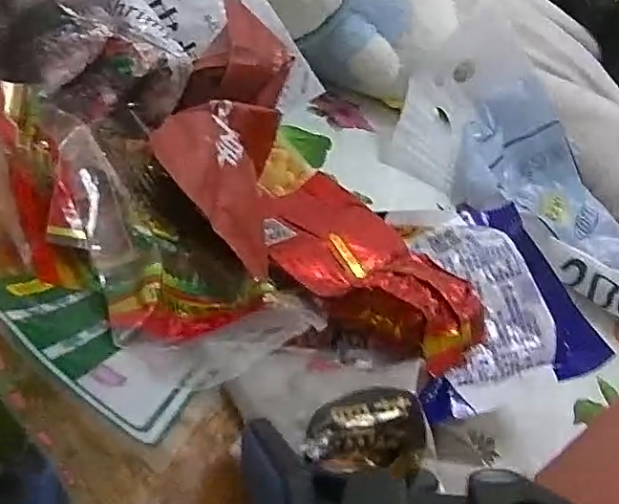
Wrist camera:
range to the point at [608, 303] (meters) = 0.44
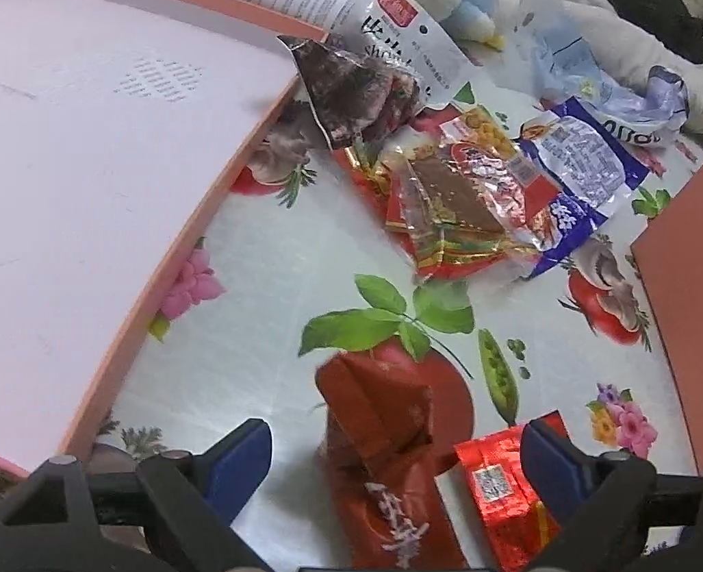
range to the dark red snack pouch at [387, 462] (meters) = 0.15
